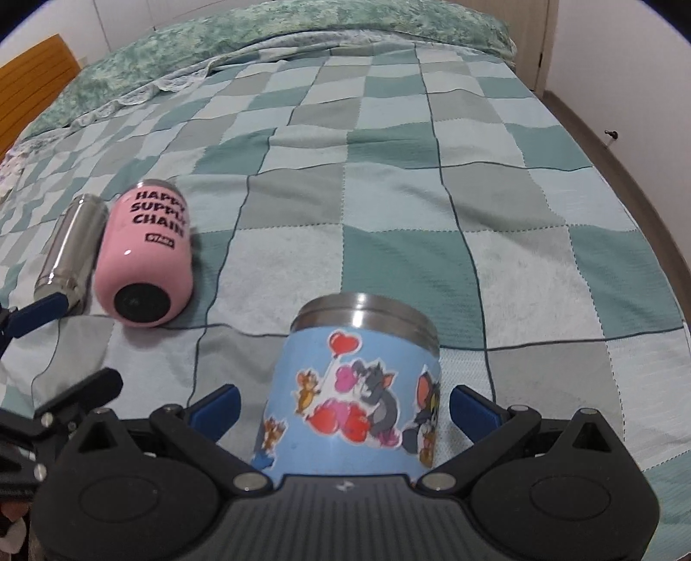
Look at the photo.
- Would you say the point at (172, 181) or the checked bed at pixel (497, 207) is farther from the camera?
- That would be the point at (172, 181).
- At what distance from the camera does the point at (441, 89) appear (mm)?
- Its depth is about 397 mm.
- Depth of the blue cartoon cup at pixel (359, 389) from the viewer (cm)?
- 11.3 cm or so.
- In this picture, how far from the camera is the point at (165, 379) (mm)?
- Estimated at 199 mm.
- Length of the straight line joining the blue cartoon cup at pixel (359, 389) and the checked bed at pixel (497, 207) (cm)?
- About 21.6 cm apart.
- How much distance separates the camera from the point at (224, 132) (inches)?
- It's roughly 15.2 in from the lens.
